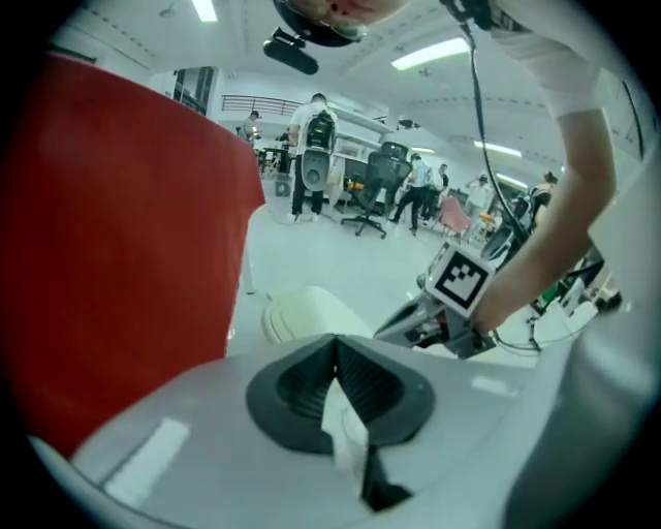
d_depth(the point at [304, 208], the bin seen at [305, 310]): 2.1 m.
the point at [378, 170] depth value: 1.5 m.
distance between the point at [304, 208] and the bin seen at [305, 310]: 2.4 m.
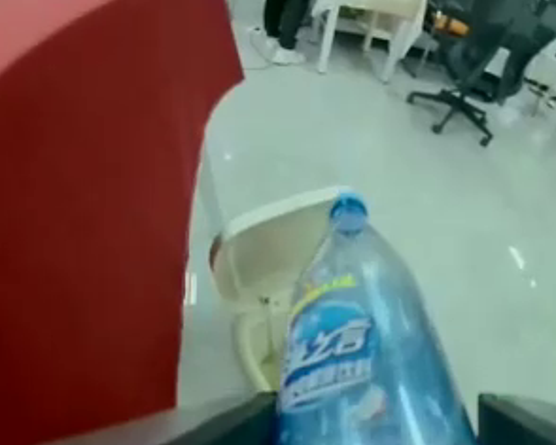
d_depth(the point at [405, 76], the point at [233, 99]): 0.5 m.
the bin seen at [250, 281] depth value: 0.4 m.
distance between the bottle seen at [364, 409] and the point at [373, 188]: 1.2 m.
